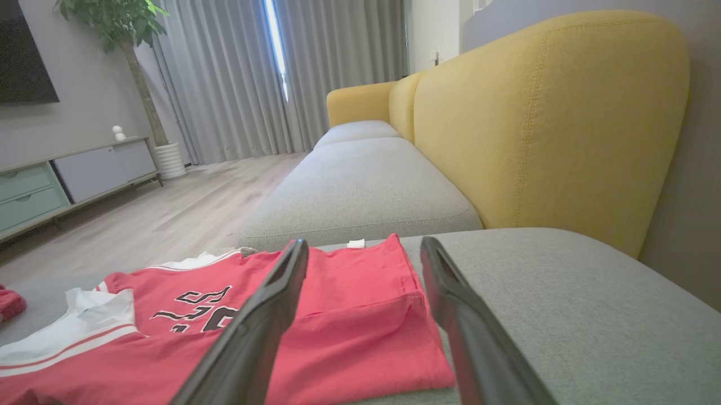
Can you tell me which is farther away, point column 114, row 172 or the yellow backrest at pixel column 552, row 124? point column 114, row 172
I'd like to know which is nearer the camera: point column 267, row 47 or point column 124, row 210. point column 124, row 210
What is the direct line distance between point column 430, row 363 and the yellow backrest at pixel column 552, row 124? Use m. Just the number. 0.45
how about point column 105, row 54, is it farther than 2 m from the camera Yes
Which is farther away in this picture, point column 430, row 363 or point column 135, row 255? point column 135, row 255
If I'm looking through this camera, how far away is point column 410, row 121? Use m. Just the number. 1.53
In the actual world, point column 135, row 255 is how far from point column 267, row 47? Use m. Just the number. 2.82
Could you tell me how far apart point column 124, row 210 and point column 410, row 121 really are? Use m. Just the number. 2.24
